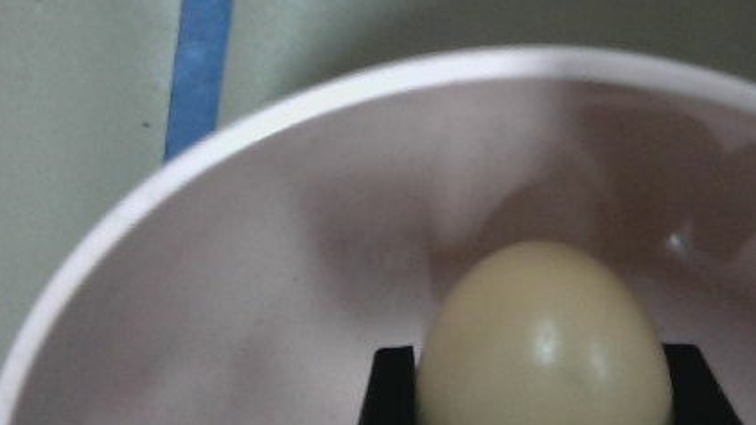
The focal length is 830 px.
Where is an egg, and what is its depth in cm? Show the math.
Location: (543, 373)
Opposite edges: (417, 383), (670, 383)
Apparent span = 670 − 417 = 253 px
Real span ≈ 4.4 cm
Depth = focal length × real span / apparent span = 830 × 4.4 / 253 = 14.4 cm
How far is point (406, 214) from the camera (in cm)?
16.4
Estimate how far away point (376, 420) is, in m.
0.13
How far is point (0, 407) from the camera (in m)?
0.11
